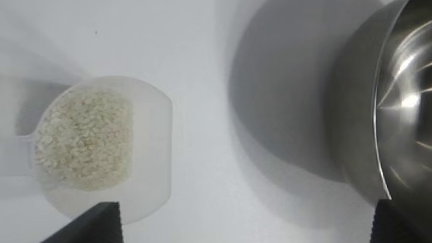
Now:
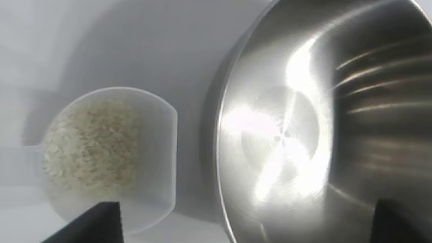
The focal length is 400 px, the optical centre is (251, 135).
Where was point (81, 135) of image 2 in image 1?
[76, 125]
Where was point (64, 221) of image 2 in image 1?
[60, 213]
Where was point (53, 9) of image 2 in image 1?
out of view
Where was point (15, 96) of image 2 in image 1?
[7, 86]
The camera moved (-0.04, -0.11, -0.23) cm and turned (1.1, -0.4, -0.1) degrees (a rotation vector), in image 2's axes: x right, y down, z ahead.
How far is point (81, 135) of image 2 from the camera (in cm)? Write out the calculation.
Match in image 1: (76, 125)
Lens distortion: small
Without the rotation = (76, 125) rotated by (-1.1, 0.4, 0.1) degrees = (79, 132)
Parallax in y = 132 - 135 = -3 px, too small to triangulate
Depth ~ 24.7 cm
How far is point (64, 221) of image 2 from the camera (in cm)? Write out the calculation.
Match in image 1: (60, 213)
Lens distortion: small
Without the rotation = (60, 213) rotated by (-1.1, 0.4, 0.1) degrees = (63, 220)
Parallax in x = 63 - 64 = -1 px, too small to triangulate
Depth ~ 26.0 cm
